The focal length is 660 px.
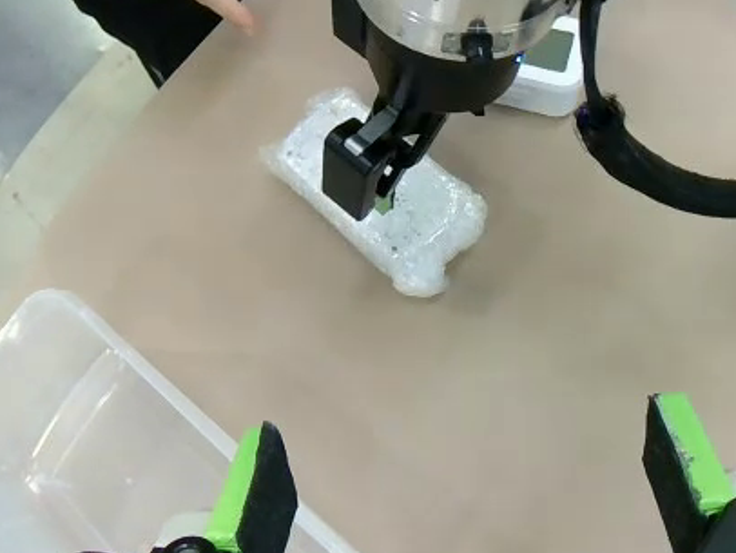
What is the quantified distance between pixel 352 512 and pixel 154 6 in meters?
0.580

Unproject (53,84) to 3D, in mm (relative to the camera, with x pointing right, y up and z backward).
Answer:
(-968, 565, -1783)

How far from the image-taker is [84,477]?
50.0cm

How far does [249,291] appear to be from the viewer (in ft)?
1.687

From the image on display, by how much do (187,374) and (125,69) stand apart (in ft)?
4.976

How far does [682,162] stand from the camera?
47.8 cm

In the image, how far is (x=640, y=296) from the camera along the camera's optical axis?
45.8 cm

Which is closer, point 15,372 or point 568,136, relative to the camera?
point 15,372

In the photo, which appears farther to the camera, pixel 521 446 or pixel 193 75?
pixel 193 75

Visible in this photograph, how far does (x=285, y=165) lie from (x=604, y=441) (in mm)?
307

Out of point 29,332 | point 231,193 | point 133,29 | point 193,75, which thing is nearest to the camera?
point 29,332

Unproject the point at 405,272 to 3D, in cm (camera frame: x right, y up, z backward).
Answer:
(2.5, 0.2, -44.7)

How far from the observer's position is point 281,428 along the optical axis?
481mm

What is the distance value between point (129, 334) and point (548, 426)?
34.0cm

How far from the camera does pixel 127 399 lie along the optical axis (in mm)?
512

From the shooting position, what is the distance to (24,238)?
164.9cm

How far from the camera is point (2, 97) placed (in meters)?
1.805

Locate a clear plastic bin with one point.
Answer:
[122, 466]
